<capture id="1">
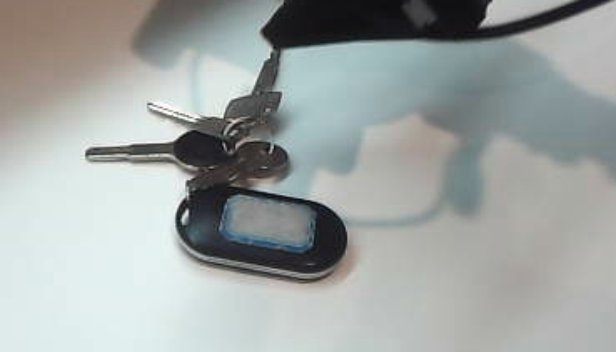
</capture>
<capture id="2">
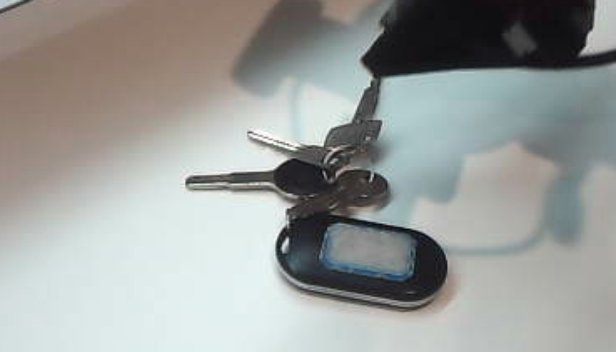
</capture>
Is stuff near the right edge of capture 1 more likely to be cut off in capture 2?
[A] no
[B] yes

B

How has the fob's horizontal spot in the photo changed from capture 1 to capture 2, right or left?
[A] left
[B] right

B

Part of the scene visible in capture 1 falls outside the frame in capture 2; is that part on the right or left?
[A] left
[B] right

B

